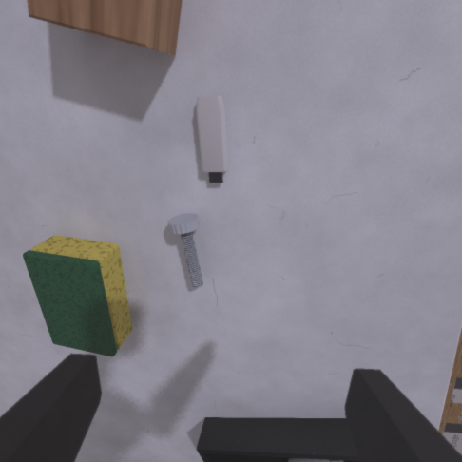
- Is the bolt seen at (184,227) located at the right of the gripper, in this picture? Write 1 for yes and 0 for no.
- 0
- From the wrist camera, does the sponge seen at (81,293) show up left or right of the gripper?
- Left for the sponge seen at (81,293).
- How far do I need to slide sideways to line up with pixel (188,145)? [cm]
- About 2.3 cm left, I think.
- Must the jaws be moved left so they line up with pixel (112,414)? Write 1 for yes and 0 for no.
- 1
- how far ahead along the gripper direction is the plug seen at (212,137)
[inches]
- Looks like 3.9 in.
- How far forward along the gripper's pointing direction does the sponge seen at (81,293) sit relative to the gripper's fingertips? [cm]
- Roughly 10.6 cm ahead of the tips.
